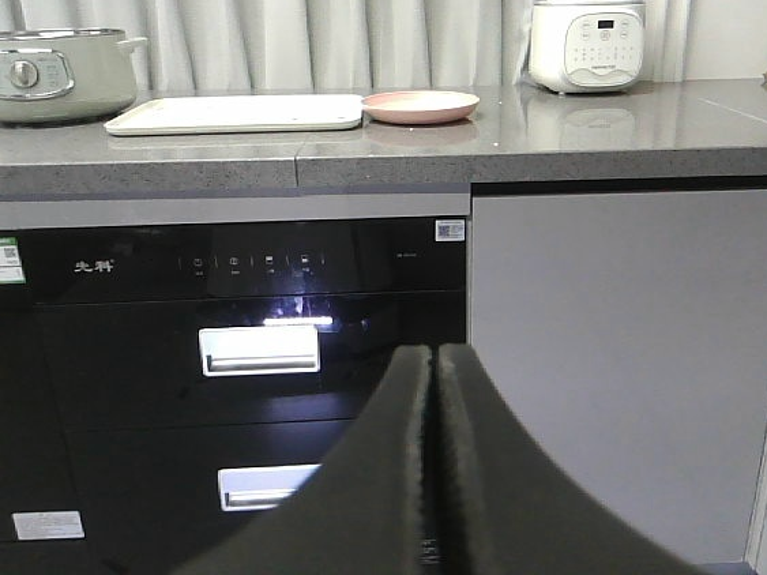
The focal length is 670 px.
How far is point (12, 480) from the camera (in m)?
1.020
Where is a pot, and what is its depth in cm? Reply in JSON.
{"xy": [71, 74], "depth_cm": 105.0}
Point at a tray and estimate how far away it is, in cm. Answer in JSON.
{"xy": [301, 105], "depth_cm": 120.7}
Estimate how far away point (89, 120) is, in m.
1.112
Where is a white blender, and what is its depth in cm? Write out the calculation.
Pixel: (589, 22)
Edge pixels: (534, 6), (643, 6)
Size in pixels = 643 - 534 = 109 px
Real size ≈ 20.4 cm
Depth = focal length * real size / size in pixels = 670 * 20.4 / 109 = 125.4 cm
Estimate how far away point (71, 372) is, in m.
0.967
